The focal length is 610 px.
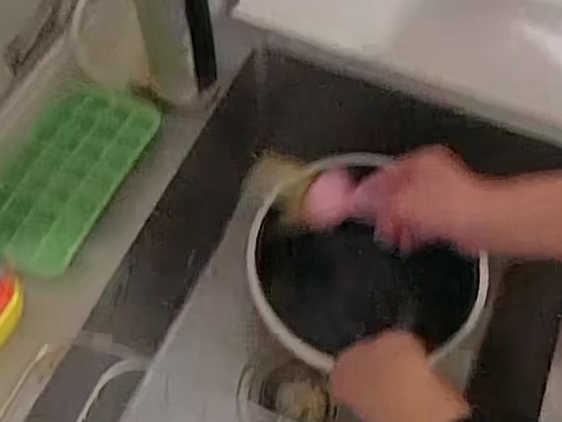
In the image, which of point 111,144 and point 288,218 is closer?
point 111,144

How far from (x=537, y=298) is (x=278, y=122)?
298 mm

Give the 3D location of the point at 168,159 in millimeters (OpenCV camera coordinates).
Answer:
(-105, -48, 570)

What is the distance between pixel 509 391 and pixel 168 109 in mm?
392

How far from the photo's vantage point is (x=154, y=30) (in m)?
0.496

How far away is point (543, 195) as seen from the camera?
43.0 centimetres

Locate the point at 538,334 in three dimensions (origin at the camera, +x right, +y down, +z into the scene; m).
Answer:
(0.223, 0.107, 0.527)

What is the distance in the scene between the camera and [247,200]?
0.671 metres

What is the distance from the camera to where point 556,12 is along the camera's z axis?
616 millimetres

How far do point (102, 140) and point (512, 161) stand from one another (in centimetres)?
39.8

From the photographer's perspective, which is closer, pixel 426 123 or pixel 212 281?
pixel 426 123

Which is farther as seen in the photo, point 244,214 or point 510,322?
point 244,214

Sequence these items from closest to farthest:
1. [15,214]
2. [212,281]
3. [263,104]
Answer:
1. [15,214]
2. [263,104]
3. [212,281]

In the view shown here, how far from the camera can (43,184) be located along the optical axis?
20.87 inches

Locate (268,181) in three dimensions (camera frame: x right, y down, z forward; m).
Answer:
(-0.013, -0.032, 0.660)

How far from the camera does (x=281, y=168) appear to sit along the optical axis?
2.152 feet

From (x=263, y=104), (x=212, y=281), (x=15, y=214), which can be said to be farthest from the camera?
(x=212, y=281)

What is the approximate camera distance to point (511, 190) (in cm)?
44.4

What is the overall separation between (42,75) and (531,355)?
49.2 cm

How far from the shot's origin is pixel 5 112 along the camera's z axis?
52.6 centimetres

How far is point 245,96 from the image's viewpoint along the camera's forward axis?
60.7 centimetres

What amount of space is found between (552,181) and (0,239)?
432 mm

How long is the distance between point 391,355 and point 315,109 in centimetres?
26.7
